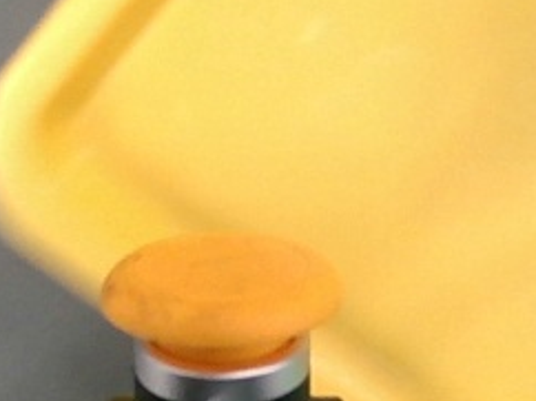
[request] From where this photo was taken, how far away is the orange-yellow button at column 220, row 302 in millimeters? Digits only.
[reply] 138
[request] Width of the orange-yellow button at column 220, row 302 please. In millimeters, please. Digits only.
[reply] 39
